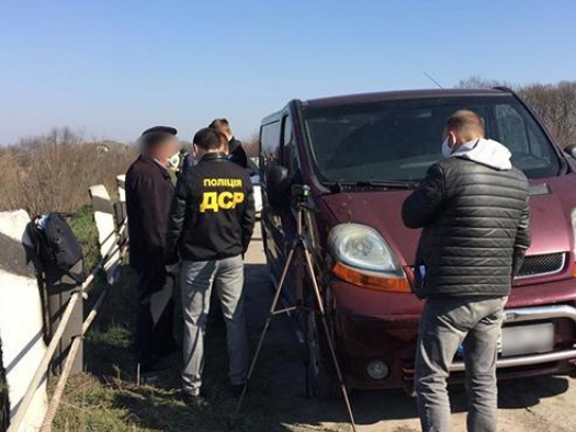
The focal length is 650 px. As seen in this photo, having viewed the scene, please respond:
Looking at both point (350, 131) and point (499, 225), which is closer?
point (499, 225)

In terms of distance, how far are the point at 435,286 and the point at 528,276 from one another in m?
0.99

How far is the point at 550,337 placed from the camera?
3.68 m

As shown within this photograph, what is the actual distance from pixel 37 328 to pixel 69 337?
53cm

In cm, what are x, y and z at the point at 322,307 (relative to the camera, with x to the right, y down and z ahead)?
(21, 57, 403)

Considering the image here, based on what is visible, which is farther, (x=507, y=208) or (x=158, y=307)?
(x=158, y=307)

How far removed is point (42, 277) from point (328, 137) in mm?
2337

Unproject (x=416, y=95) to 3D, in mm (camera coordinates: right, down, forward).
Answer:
(1050, -982, 5243)

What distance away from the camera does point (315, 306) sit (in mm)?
4222

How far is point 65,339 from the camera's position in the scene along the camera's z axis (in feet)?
14.1

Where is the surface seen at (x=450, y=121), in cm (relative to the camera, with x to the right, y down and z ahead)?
(82, -48, 324)

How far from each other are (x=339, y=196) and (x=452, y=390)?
1.63 metres

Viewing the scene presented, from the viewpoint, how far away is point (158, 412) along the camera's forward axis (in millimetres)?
4370

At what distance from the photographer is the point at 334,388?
4298 mm

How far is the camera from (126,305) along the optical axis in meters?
7.25

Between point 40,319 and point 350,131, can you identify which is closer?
point 40,319

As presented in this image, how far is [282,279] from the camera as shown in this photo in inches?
172

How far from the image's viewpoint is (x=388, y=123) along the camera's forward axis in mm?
5088

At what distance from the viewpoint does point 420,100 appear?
5.19 meters

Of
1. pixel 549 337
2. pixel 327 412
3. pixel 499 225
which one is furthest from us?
pixel 327 412

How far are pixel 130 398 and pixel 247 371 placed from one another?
871 mm

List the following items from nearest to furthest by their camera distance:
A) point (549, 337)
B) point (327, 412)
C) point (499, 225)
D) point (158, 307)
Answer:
point (499, 225), point (549, 337), point (327, 412), point (158, 307)

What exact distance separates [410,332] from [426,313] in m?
0.47
